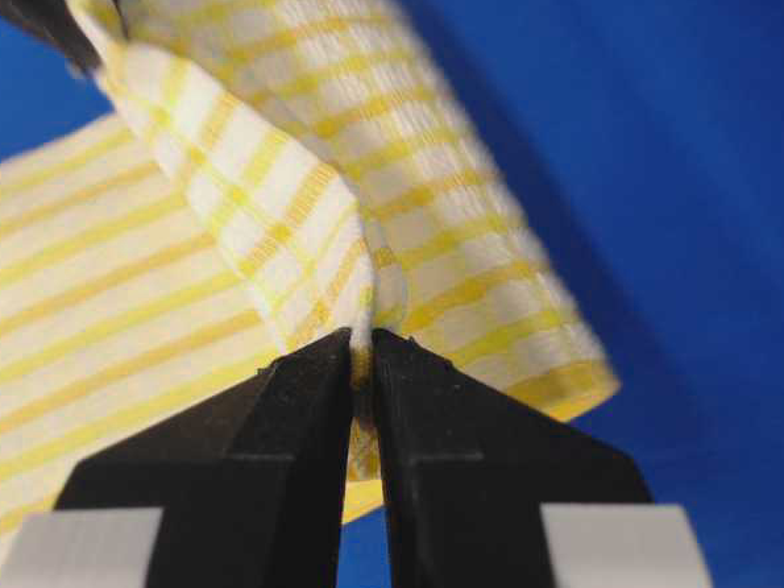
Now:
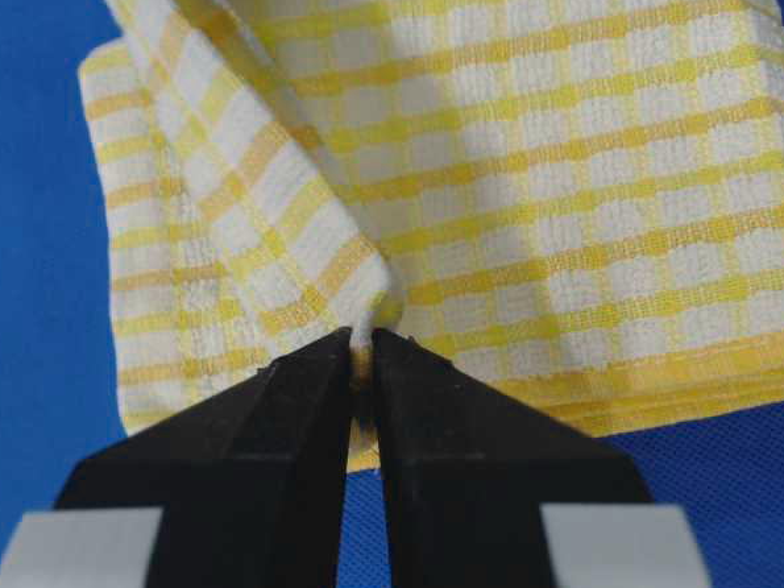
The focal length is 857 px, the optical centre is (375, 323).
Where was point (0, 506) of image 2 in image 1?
out of view
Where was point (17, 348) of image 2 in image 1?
out of view
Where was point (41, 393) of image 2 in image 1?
out of view
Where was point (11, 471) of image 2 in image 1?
out of view
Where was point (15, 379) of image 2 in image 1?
out of view
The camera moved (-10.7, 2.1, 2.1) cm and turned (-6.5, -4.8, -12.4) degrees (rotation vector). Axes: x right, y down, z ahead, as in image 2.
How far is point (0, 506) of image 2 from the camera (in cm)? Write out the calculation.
Match in image 1: out of view, so can't triangulate
Depth ~ 23.5 cm
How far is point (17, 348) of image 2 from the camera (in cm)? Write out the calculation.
Match in image 1: out of view, so can't triangulate
Depth ~ 24.2 cm
